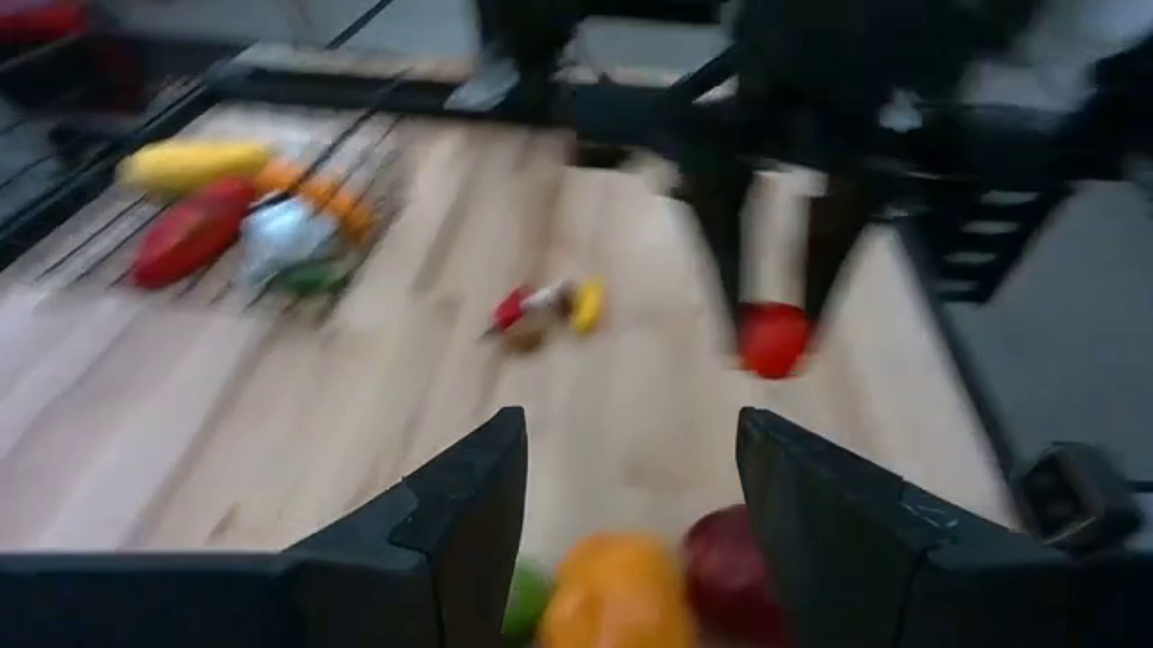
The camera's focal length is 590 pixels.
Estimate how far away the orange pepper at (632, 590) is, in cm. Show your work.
Real size ≈ 5.6 cm
Endpoints: (555, 590), (683, 590)
Size in pixels = 683 - 555 = 128 px
Depth = focal length × real size / size in pixels = 590 × 5.6 / 128 = 25.8 cm
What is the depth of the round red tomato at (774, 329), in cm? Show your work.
Real size ≈ 3.1 cm
Endpoints: (774, 303), (774, 378)
Size in pixels = 378 - 303 = 75 px
Depth = focal length × real size / size in pixels = 590 × 3.1 / 75 = 24.4 cm
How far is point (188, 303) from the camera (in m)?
0.434
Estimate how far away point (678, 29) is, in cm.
88.3
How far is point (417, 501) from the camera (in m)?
0.069
